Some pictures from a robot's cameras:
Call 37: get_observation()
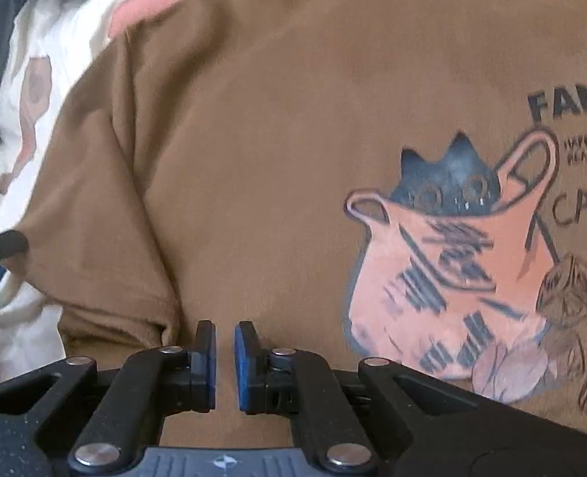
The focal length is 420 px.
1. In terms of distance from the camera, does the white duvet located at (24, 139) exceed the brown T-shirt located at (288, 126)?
Yes
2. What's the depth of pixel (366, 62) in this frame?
21 centimeters
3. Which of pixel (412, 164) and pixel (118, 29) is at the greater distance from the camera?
Pixel (118, 29)
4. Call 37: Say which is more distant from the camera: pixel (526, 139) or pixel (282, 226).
Pixel (282, 226)
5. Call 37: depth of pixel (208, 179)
22 centimeters
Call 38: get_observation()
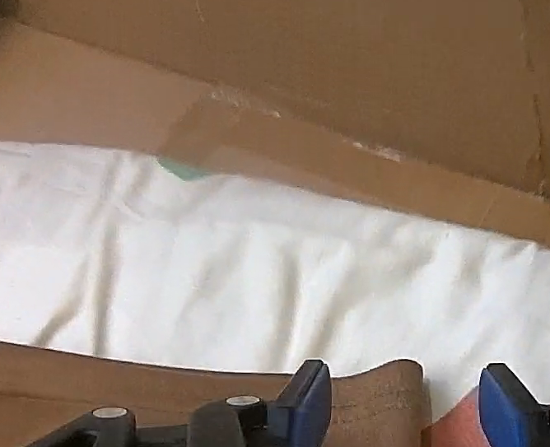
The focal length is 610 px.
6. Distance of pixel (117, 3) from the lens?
41 centimeters
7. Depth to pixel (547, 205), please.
25 centimeters
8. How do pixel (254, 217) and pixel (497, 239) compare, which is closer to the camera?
Pixel (497, 239)
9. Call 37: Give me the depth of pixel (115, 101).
27 centimeters
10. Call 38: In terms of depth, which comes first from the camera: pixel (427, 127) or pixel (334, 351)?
Pixel (334, 351)
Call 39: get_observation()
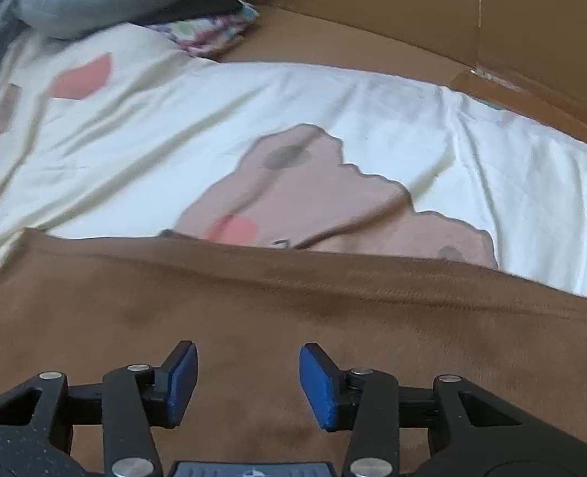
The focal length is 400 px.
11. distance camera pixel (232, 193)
28 centimeters
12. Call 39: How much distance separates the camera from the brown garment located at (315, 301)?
22 centimeters
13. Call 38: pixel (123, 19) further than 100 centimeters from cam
No
